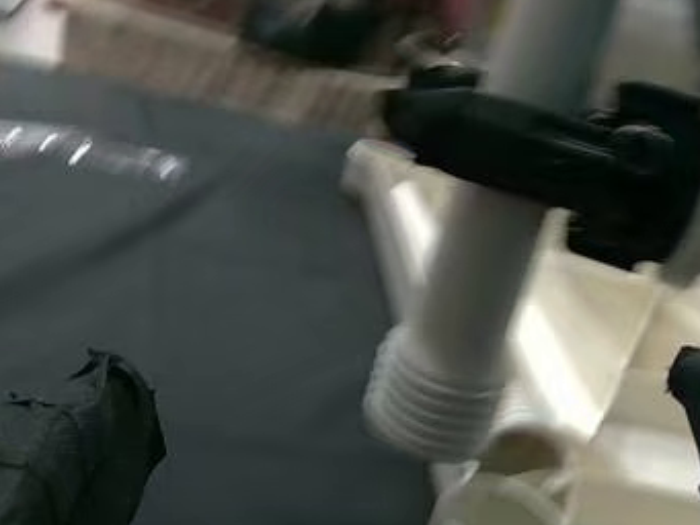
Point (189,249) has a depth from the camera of 52.3 centimetres.
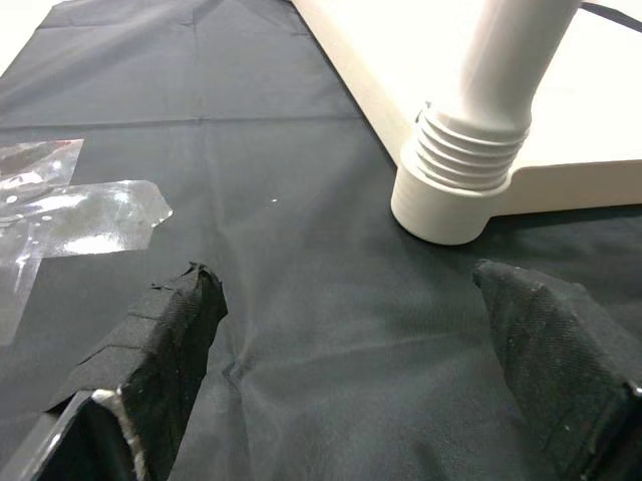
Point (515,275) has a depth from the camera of 8.9 centimetres.
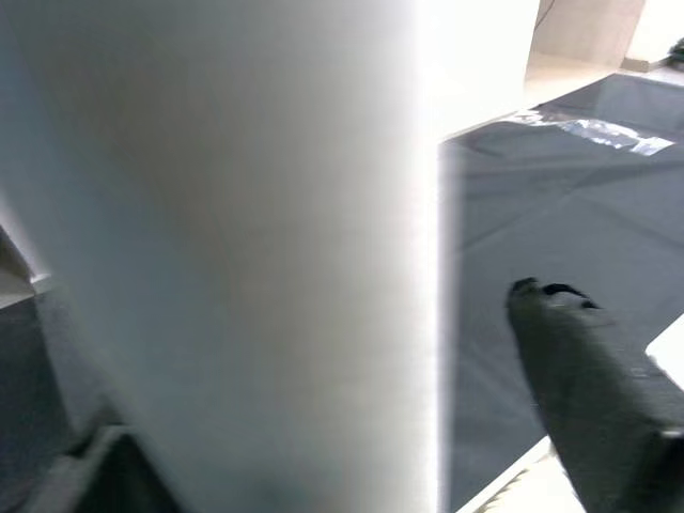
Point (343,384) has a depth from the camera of 5.0 centimetres.
